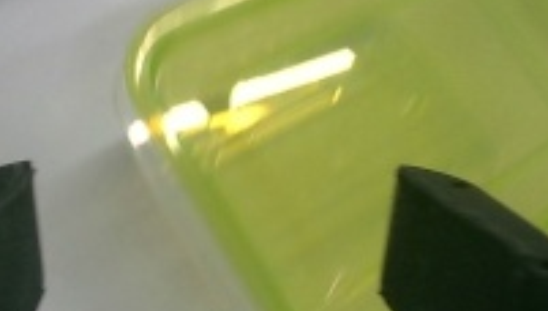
closest to lens, point x=175, y=295 or the green-lidded container at x=388, y=151 = point x=175, y=295
viewer distance to point x=219, y=126 = 21 centimeters
closer to viewer point x=489, y=165 vs point x=246, y=151 = point x=246, y=151
point x=241, y=181 depth value = 20 centimeters
point x=148, y=23 distance from viewpoint = 21 centimeters
